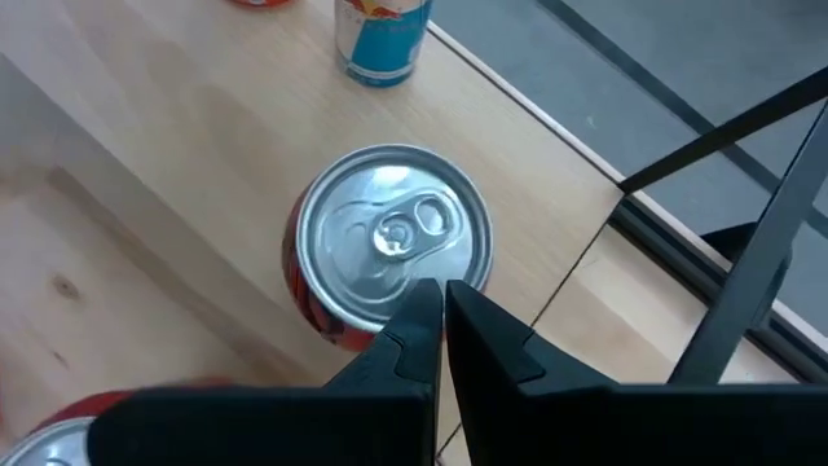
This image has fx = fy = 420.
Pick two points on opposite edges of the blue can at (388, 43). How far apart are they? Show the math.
Real size ≈ 4.9 cm
Opposite edges: (337, 43), (421, 43)
Size in the image = 421 − 337 = 84 px
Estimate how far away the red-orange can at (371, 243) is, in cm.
12.1
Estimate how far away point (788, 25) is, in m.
1.609
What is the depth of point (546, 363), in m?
0.064
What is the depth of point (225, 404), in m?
0.035
